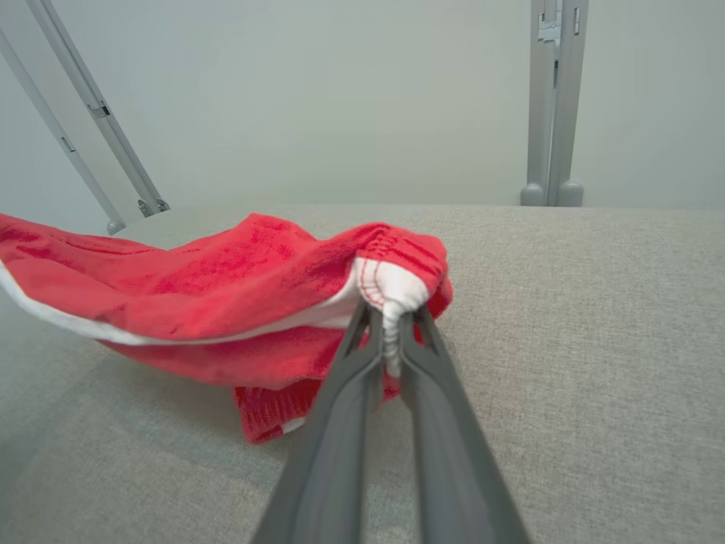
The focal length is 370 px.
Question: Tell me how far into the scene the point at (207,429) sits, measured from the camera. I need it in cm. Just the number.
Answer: 22.8

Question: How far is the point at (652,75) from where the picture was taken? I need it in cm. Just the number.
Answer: 47.2

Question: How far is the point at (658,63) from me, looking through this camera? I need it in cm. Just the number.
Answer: 46.2

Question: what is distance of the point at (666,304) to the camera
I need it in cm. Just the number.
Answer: 21.1

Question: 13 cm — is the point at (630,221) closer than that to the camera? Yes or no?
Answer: No

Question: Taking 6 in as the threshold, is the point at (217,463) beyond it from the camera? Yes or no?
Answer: Yes

